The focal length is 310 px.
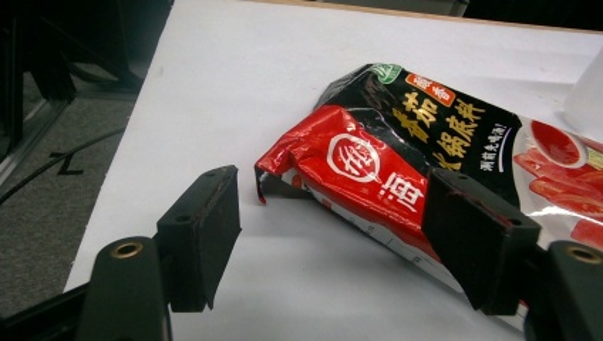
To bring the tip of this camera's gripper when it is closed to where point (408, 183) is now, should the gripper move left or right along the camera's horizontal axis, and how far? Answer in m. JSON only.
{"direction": "right", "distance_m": 0.039}

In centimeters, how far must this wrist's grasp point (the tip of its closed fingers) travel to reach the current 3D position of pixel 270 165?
2.8

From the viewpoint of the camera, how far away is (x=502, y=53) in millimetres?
339

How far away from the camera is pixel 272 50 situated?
0.267m

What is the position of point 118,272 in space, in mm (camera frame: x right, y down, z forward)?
(-34, 19, 56)

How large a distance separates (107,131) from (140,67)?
359 millimetres

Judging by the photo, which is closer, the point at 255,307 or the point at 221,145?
the point at 255,307

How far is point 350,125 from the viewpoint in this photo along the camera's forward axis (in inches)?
5.85

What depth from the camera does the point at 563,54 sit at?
1.198 feet

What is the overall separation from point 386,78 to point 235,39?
0.150 meters

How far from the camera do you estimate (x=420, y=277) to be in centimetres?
13.2

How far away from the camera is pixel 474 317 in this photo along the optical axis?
12.3 centimetres

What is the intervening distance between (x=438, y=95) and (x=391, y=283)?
0.410 ft

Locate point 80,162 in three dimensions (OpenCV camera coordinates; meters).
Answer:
(-0.673, -0.026, 0.930)

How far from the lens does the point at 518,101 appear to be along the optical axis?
26.3cm

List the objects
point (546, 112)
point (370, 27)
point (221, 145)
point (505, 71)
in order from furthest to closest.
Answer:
1. point (370, 27)
2. point (505, 71)
3. point (546, 112)
4. point (221, 145)

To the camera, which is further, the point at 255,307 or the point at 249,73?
the point at 249,73

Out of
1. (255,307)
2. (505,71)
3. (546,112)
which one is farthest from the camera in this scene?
(505,71)

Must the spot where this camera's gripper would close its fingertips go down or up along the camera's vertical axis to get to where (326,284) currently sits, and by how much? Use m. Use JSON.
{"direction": "down", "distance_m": 0.039}

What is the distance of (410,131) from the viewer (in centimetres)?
16.2

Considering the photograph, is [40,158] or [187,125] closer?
[187,125]

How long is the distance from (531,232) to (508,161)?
0.362 feet

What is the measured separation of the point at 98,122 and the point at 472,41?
114.5cm

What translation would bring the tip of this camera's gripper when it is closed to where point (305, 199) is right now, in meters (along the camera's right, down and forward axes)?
(-0.008, 0.007, 0.041)

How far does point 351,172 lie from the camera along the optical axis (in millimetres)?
135

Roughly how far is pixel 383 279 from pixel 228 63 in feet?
0.642

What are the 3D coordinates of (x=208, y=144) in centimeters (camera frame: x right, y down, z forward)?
(-5.3, -1.5, 17.4)
